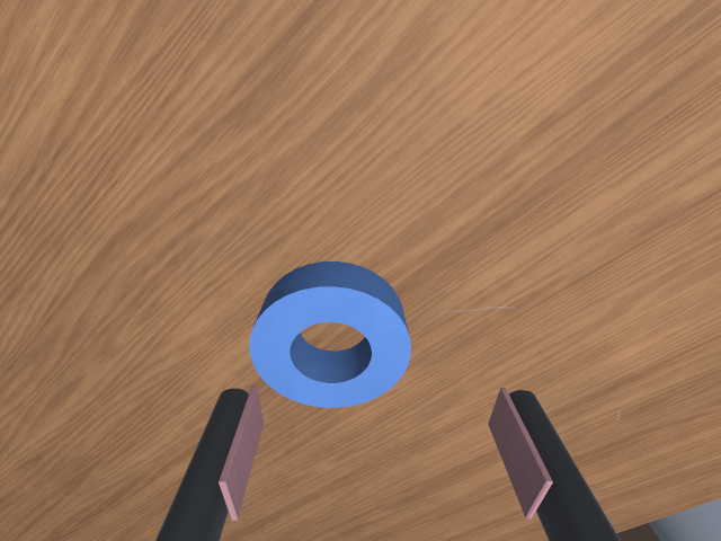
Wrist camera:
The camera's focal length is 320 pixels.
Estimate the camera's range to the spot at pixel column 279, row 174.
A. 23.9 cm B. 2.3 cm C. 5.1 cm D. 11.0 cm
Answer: D.
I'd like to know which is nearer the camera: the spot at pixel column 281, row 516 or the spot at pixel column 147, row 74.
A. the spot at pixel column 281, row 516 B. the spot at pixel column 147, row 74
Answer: B.
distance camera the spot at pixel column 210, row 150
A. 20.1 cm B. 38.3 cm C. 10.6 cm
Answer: C.
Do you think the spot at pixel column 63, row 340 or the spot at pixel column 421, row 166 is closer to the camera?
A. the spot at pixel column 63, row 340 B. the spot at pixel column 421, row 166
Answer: B.
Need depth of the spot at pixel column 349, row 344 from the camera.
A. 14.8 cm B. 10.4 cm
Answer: A.
